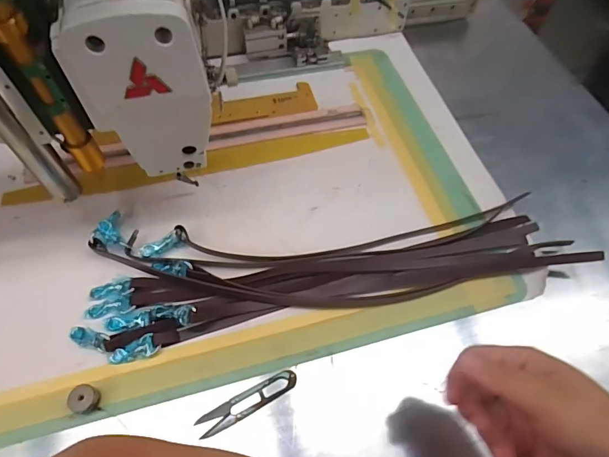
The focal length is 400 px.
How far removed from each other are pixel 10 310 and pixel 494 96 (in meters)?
0.75

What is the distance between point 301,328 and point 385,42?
54.0cm

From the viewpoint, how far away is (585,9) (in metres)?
1.19

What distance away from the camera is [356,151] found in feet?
1.88

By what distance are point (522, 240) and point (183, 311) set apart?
1.363 feet

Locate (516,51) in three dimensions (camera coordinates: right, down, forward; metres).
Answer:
(0.383, -0.319, 0.719)

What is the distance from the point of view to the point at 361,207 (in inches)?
20.50

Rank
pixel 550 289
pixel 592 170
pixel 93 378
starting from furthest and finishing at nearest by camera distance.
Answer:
pixel 592 170
pixel 550 289
pixel 93 378

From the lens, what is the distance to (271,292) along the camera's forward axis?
0.45 metres

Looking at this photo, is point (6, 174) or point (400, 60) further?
point (400, 60)

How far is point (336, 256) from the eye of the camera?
477mm

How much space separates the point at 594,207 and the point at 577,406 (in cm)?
36.3

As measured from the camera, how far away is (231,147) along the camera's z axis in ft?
1.84

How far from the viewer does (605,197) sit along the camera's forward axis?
1.730 ft

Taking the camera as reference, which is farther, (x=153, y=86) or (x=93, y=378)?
(x=93, y=378)

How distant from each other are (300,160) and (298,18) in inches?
10.10

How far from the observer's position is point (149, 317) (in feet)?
1.39

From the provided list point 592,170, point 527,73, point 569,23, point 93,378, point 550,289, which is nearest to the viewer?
point 93,378

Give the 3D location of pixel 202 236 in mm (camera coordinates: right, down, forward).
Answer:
(-124, 10, 485)

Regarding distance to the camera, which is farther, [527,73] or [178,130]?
[527,73]

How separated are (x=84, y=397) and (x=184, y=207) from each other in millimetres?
234

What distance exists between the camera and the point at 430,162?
1.880ft

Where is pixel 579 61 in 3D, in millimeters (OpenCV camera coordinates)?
(783, -475, 1132)
